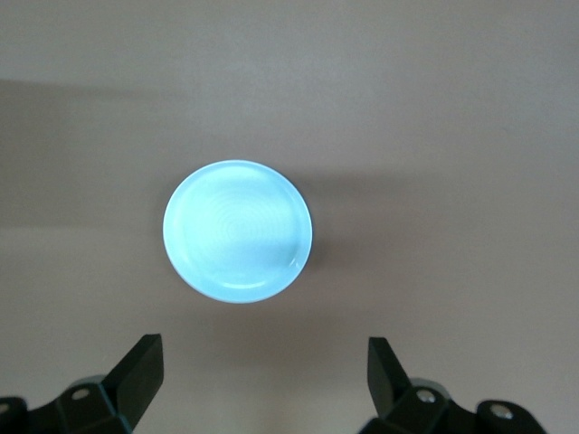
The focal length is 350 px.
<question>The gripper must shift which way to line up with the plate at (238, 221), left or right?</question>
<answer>left</answer>
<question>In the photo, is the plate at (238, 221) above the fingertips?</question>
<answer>yes</answer>
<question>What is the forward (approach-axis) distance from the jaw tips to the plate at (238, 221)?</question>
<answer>11.4 in</answer>
